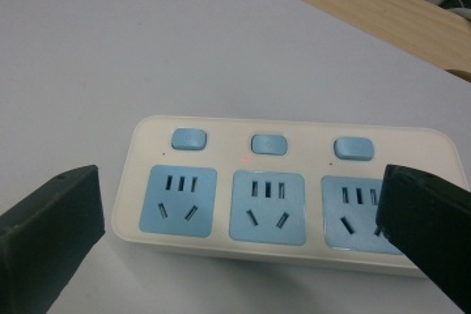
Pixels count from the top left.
the socket block at pixel column 178, row 203 est. width ... 0.03 m.
depth of the power strip at pixel column 242, row 189 ... 0.14 m.
